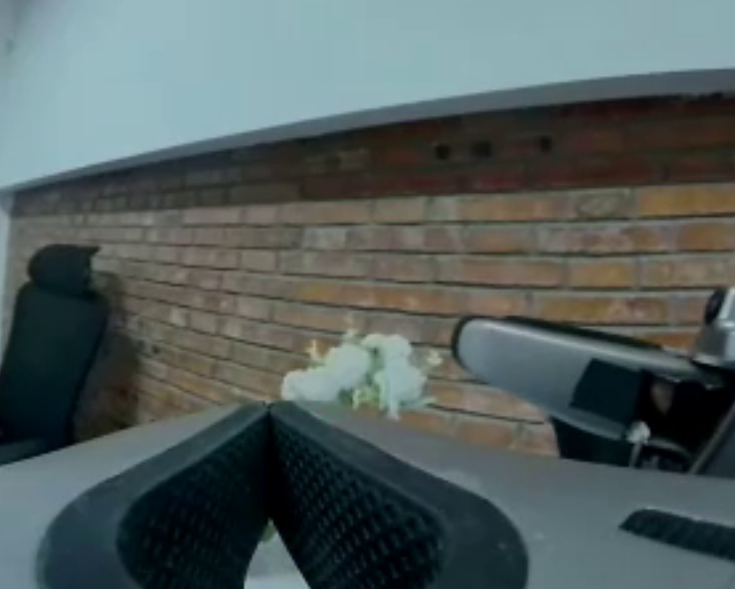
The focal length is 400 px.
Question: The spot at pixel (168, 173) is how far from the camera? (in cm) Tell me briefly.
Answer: Its depth is about 110.0 centimetres.

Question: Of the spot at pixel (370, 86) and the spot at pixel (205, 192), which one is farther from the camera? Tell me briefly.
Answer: The spot at pixel (205, 192).

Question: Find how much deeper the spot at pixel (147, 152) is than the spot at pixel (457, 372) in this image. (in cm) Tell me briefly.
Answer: I'd say 15.7 centimetres.

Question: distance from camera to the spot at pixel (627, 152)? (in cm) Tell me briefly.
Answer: That's 65.3 centimetres.

